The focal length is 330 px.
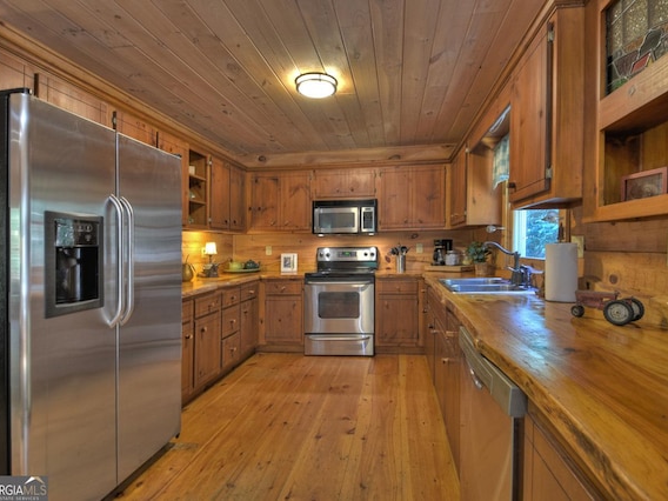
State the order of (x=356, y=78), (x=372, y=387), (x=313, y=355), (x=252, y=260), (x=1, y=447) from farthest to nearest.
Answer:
1. (x=252, y=260)
2. (x=313, y=355)
3. (x=372, y=387)
4. (x=356, y=78)
5. (x=1, y=447)

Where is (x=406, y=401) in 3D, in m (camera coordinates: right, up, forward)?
(0.56, -1.16, 2.52)

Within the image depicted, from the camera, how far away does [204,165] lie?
3.41m

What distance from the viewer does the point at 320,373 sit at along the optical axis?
10.3ft

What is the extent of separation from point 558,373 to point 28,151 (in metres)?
1.77

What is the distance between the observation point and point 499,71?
210 centimetres

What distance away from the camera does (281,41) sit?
72.5 inches

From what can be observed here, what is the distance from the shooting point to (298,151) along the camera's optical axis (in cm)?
404

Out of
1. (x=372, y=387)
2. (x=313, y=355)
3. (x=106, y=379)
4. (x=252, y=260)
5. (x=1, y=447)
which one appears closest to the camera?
(x=1, y=447)

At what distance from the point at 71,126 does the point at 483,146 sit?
107 inches

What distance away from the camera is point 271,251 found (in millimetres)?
4388

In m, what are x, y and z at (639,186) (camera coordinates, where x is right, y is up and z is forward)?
(1.03, 0.22, 1.07)

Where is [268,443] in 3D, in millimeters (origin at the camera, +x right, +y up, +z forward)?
(-391, -1173, 2036)

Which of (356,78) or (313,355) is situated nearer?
(356,78)

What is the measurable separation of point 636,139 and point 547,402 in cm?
118

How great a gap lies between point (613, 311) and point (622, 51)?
914mm

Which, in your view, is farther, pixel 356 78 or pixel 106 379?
pixel 356 78

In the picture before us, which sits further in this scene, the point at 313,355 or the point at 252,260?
the point at 252,260

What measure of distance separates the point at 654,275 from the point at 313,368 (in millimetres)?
2742

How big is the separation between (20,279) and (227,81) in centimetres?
169

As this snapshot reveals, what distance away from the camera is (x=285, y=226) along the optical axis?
4099 millimetres

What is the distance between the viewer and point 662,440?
468 mm

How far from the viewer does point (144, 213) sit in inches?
69.1
